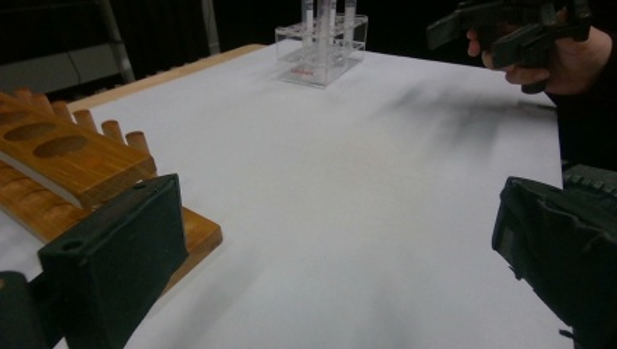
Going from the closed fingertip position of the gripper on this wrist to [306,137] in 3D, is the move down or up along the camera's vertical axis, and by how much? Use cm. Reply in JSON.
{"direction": "up", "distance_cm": 4.8}

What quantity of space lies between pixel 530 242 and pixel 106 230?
0.285ft

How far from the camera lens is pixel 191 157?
304 mm

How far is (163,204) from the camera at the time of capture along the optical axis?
81 millimetres

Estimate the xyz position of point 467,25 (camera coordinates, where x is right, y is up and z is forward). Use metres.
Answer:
(0.175, 0.164, 0.344)

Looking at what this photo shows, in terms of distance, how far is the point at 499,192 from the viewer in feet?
0.84

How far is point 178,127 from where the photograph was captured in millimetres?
355

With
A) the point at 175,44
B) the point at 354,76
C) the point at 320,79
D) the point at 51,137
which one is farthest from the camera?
the point at 175,44

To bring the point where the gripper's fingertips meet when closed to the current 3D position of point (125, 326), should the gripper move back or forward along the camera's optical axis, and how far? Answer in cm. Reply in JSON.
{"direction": "back", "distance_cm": 4.8}

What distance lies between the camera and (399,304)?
17.7cm

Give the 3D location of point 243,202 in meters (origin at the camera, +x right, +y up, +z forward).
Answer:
(-0.051, -0.022, 0.251)

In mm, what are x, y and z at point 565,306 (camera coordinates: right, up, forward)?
(50, -25, 61)

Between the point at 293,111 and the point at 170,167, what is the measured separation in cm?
16.5

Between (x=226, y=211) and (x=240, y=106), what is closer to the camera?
(x=226, y=211)

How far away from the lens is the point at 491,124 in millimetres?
360

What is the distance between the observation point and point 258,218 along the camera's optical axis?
0.773ft

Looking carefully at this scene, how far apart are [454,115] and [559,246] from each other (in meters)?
0.35

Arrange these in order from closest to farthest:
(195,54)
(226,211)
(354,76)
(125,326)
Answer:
1. (125,326)
2. (226,211)
3. (354,76)
4. (195,54)

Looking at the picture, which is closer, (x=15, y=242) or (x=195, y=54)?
(x=15, y=242)

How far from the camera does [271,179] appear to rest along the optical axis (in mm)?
277

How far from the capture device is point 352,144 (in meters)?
0.33

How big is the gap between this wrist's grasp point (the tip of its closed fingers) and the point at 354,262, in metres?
0.10

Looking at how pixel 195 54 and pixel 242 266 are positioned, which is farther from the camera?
pixel 195 54

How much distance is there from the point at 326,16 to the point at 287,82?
115 mm

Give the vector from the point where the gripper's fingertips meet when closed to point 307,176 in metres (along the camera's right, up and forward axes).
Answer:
(-0.010, 0.006, 0.166)

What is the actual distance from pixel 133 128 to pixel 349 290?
30.1 cm

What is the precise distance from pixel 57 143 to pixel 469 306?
234 millimetres
